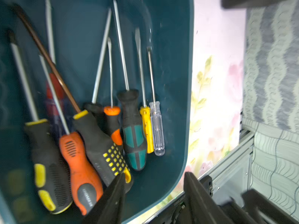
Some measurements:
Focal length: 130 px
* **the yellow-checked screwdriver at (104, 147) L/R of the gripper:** Left
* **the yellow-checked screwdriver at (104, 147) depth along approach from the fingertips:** 4.0 cm
